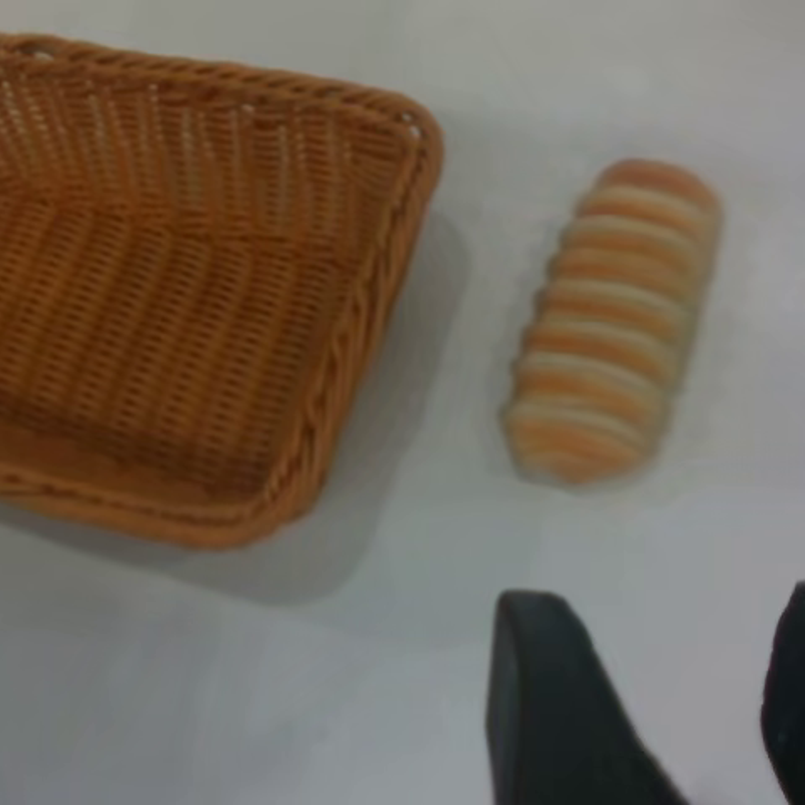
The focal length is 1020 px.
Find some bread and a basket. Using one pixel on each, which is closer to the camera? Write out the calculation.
Bread: at (606, 342), depth ≈ 40.4 cm
Basket: at (79, 280), depth ≈ 52.1 cm
Comparison: 40.4 < 52.1
Closer to the camera: bread
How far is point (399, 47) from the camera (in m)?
0.55
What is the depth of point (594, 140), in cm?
49.2
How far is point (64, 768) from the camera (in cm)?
43.5
